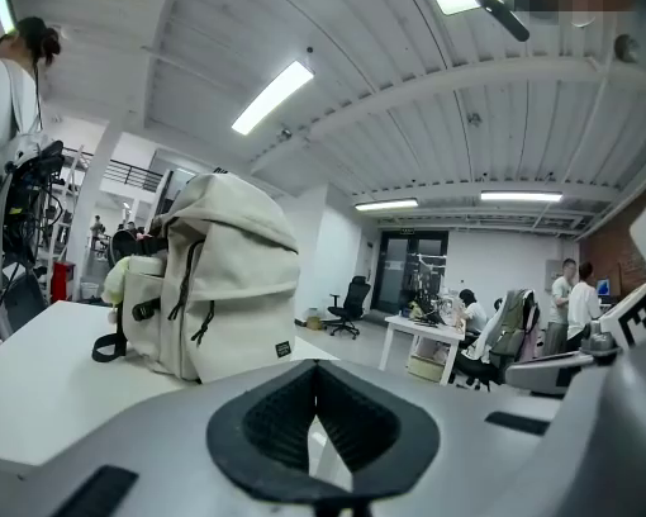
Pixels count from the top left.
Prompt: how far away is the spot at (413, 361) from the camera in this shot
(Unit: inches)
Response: 74.3in

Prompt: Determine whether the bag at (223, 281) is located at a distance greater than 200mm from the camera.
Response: Yes

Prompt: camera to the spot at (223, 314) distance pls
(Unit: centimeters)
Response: 30.4cm

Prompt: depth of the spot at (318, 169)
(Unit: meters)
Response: 3.249m

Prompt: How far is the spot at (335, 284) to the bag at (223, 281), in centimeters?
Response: 365.9cm

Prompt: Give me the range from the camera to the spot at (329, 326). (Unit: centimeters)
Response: 351.4cm

